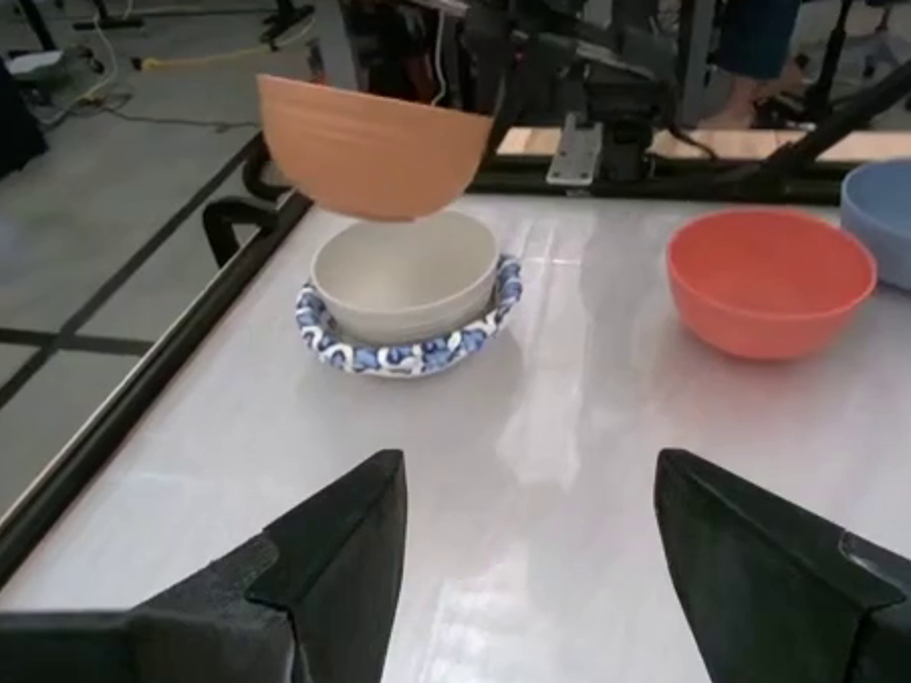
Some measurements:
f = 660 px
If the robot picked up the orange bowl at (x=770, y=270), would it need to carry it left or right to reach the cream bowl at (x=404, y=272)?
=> left
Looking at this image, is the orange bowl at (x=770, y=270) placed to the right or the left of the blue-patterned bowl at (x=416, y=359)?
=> right
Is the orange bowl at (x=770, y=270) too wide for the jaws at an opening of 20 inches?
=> nope
